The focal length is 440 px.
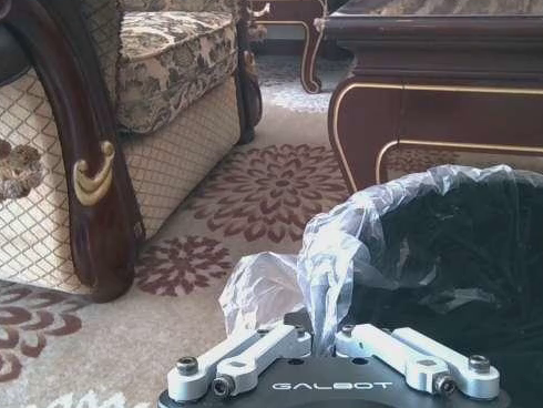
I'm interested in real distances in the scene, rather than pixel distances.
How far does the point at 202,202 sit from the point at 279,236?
0.269 metres

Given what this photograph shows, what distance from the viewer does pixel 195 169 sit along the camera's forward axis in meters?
1.131

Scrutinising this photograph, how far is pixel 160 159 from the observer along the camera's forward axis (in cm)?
95.8

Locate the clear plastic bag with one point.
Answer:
(321,269)

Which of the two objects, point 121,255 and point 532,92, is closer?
point 532,92

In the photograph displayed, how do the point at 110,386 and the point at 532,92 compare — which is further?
the point at 110,386

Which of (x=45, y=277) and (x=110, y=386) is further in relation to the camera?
(x=45, y=277)

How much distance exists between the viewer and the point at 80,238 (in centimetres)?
75.1

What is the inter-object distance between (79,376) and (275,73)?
1.829 m

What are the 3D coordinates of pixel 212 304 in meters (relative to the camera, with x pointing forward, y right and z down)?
(0.833, -0.112, 0.192)

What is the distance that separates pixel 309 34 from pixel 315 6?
11.4cm

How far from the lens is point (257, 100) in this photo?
1.457 m

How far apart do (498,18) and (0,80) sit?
653 mm

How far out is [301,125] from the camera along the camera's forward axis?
1.607m

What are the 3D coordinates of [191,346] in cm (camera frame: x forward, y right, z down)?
(74.8, -13.8, 24.5)

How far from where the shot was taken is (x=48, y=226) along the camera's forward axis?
0.730 meters

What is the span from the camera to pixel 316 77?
75.97 inches

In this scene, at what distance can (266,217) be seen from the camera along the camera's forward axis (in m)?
1.088
